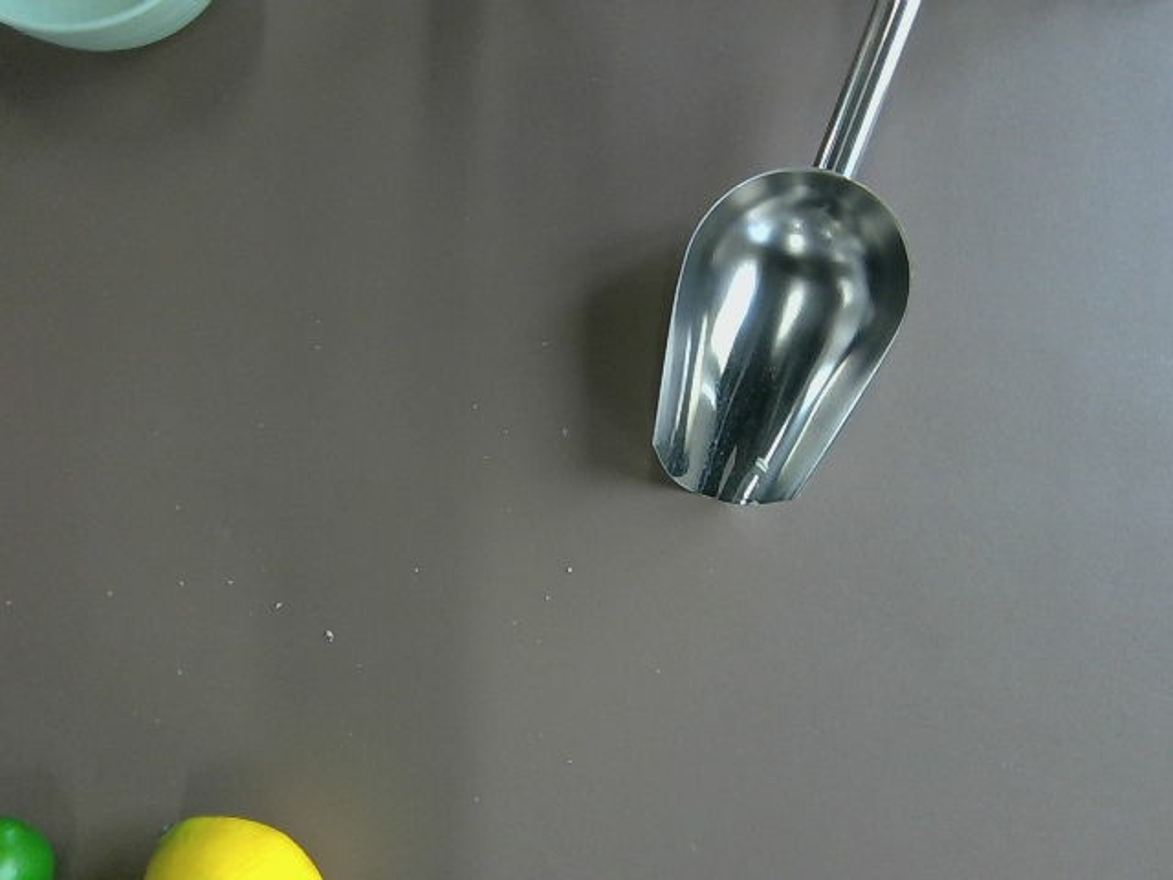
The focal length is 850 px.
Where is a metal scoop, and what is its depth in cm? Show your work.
Location: (787, 340)
Endpoints: (699, 224), (909, 271)
Span in pixels = √((909 - 699)² + (271 - 224)²) = 215 px
Actual span ≈ 9.0 cm
Distance from the camera = focal length · actual span / span in pixels = 850 · 9.0 / 215 = 35.6 cm
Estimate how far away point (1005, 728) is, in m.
0.391
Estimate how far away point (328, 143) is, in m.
0.397
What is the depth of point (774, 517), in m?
0.394
